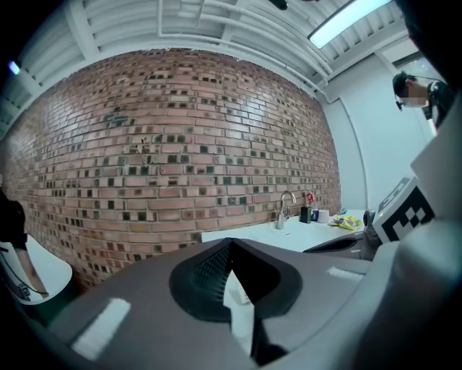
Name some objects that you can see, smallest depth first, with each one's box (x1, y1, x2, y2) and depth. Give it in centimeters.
- silver faucet: [276, 191, 296, 230], 66.5 cm
- black container: [300, 206, 312, 224], 71.6 cm
- dark blue cup: [311, 210, 319, 221], 73.9 cm

